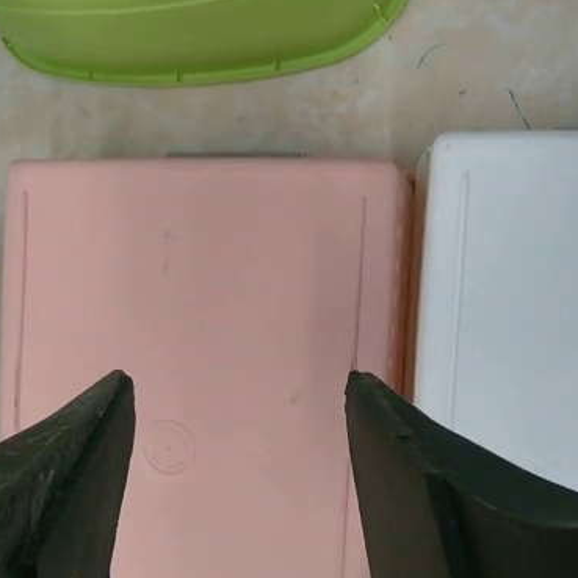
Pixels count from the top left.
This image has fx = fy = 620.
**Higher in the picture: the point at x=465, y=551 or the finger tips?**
the finger tips

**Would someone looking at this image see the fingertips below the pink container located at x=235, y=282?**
yes

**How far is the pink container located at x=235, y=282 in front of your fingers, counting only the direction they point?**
approximately 0.099 metres

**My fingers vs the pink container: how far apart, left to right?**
0.006 metres to the left

